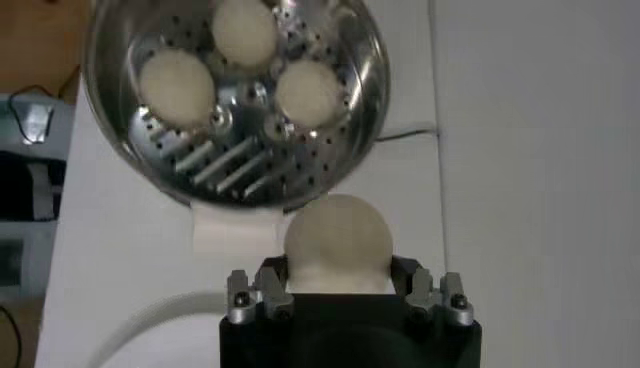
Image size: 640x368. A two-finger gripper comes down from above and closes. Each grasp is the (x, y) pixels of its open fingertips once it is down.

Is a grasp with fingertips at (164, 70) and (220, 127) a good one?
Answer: No

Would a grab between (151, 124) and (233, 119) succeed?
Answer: No

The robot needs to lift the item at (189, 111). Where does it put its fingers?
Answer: [[137, 106], [219, 79]]

